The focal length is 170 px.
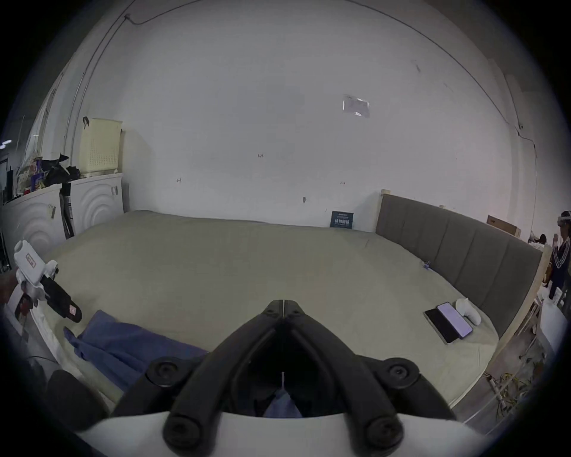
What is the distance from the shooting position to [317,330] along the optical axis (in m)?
0.07

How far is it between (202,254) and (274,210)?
67.3 centimetres

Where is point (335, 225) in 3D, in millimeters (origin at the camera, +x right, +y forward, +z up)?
(382, 1251, 24)

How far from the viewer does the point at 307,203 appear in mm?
1198

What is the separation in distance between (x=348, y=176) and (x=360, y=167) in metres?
0.12

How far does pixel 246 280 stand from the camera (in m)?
0.51

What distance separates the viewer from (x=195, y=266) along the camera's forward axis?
0.53 m

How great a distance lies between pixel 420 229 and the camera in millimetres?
694

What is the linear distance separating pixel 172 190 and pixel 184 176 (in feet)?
0.53

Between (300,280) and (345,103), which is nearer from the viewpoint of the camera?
(300,280)

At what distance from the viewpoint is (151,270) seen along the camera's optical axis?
448mm

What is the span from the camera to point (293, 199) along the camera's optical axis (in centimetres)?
118.8

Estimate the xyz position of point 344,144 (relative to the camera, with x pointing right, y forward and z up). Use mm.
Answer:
(427, 1085, 613)

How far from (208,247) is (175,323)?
437mm

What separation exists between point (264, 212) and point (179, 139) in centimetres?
90.3

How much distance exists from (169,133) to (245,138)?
2.169 ft

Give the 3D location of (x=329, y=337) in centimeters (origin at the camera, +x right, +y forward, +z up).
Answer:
(2.0, 6.5, -4.9)

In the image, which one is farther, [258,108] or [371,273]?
[258,108]

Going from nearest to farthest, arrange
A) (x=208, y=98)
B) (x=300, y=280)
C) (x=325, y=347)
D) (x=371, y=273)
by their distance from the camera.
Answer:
1. (x=325, y=347)
2. (x=300, y=280)
3. (x=371, y=273)
4. (x=208, y=98)

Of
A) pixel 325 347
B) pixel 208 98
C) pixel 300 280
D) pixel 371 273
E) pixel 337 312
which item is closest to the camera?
pixel 325 347

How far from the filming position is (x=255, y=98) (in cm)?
96.8

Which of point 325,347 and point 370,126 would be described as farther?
point 370,126

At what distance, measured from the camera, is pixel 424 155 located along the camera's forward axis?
1080 mm
